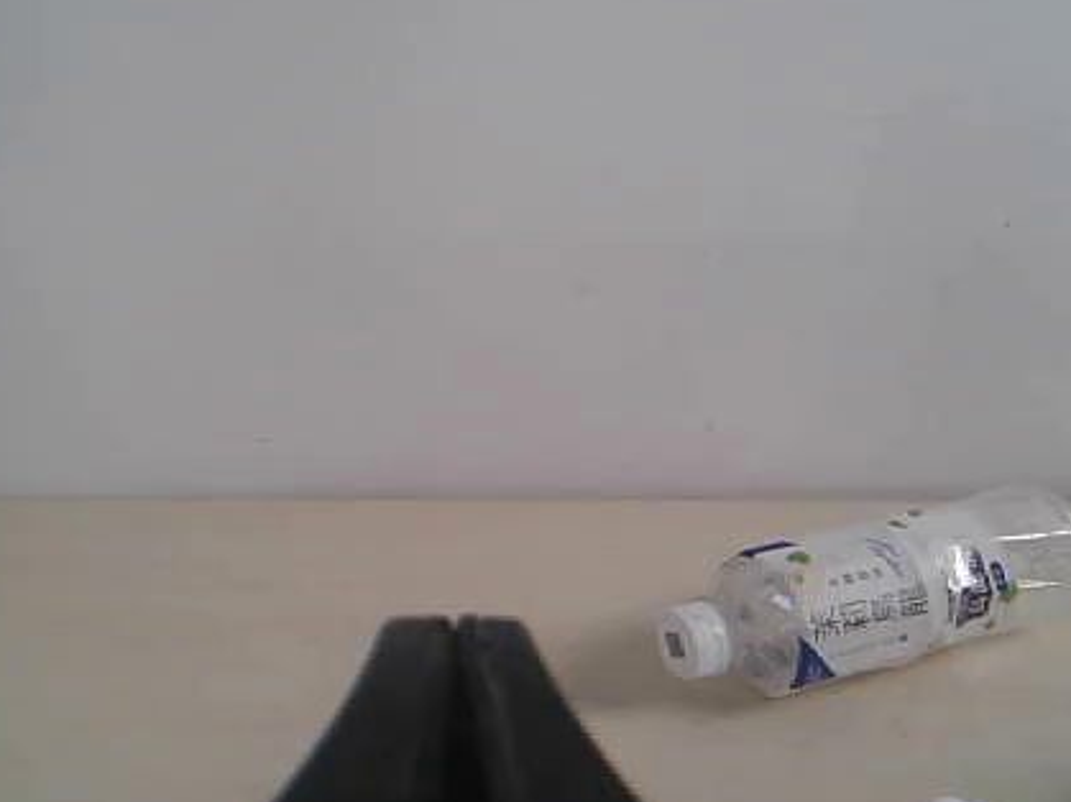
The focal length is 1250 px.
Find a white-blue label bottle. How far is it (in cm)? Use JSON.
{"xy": [883, 588], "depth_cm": 52.9}
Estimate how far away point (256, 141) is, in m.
0.631
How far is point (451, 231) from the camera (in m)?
0.659
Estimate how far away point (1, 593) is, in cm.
59.1
